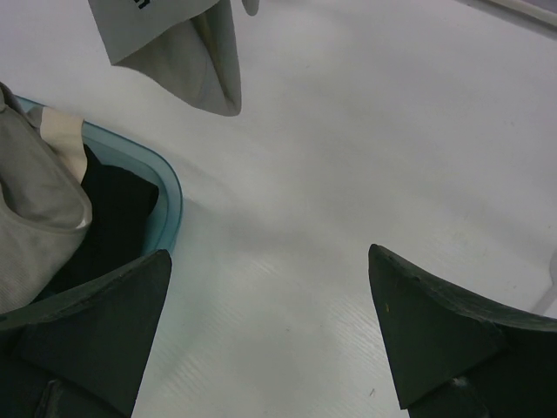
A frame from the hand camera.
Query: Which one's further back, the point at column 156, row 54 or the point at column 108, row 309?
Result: the point at column 156, row 54
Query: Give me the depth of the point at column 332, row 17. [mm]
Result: 452 millimetres
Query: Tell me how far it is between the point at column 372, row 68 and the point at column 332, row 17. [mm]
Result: 99 millimetres
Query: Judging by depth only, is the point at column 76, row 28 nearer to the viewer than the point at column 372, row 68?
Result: no
